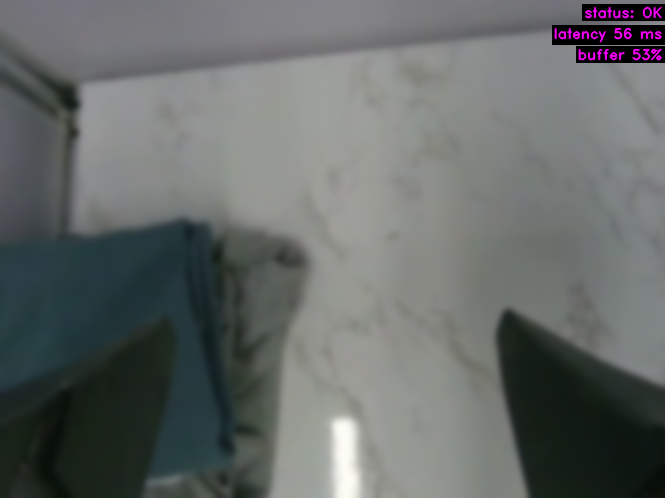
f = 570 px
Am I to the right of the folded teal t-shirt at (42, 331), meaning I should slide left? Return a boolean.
true
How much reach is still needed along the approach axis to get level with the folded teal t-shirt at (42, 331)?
about 13.3cm
